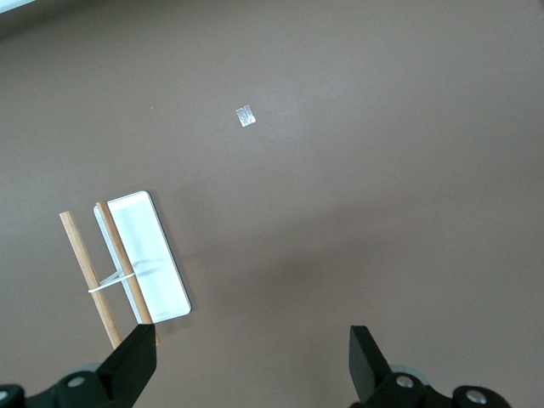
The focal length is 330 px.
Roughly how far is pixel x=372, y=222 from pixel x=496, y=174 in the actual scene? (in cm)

21.9

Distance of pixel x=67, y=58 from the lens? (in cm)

55.5

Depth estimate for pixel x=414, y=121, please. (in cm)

54.1

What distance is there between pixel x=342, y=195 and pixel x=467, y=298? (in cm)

29.1

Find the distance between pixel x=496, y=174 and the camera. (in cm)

54.7

